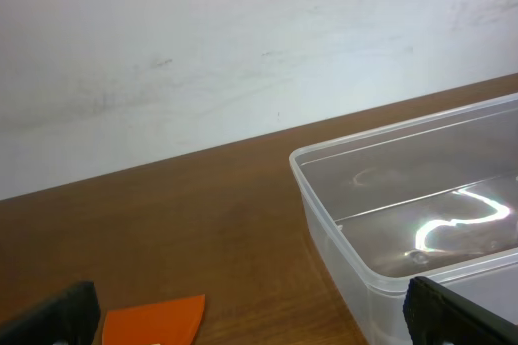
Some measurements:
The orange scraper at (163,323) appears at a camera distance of 0.29 meters.
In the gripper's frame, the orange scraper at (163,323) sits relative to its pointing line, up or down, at 0.17 meters down.
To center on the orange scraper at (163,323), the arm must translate left.
